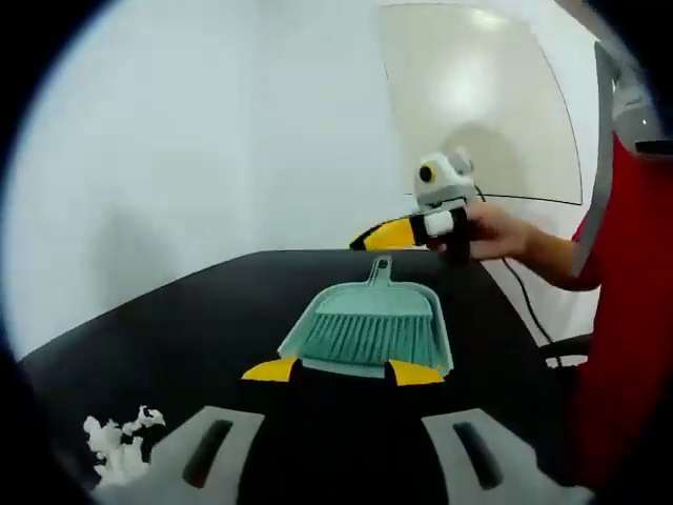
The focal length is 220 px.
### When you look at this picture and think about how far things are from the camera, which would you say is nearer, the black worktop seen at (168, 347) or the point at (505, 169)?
the black worktop seen at (168, 347)

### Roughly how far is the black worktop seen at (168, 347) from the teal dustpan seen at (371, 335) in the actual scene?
9.3 inches

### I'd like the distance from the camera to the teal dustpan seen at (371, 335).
7.8 inches

